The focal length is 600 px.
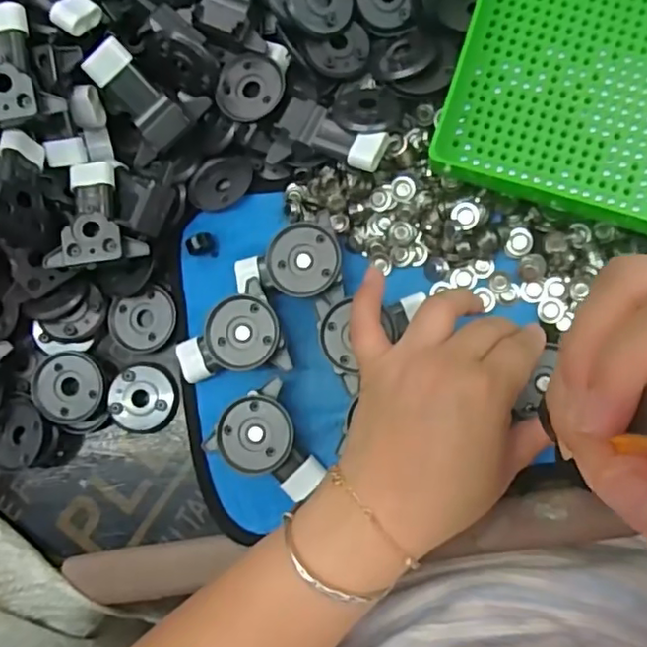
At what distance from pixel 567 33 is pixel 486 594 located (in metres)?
0.31

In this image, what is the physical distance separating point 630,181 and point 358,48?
178mm

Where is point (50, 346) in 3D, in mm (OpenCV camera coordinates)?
(-172, 14, 388)

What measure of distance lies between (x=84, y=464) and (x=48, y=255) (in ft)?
0.43

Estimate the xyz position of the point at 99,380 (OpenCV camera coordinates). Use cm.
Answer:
(-13.7, 3.5, 37.6)

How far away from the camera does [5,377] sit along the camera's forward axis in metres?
0.38

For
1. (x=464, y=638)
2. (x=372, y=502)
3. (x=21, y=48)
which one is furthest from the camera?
(x=21, y=48)

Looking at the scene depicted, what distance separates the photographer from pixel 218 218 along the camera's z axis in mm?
380

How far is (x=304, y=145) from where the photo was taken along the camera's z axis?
35.4 centimetres

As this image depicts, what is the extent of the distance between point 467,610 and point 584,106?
0.28 metres

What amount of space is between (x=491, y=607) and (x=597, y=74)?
290 millimetres

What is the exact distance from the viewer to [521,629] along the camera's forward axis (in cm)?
30.0

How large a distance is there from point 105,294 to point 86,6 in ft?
0.55

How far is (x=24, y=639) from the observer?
37.3 cm

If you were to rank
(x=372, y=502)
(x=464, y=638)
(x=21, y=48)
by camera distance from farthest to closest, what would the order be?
(x=21, y=48) > (x=464, y=638) > (x=372, y=502)

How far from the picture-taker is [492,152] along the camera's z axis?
33.2cm

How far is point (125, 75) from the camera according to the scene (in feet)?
1.16

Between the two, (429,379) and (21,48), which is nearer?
(429,379)

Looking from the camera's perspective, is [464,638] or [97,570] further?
[97,570]

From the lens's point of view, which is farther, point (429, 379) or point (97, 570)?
point (97, 570)

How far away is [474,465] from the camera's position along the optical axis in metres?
0.25

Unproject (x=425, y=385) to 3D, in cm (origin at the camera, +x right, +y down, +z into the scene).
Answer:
(4.6, 2.8, 27.1)

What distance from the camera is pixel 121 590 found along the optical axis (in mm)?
361
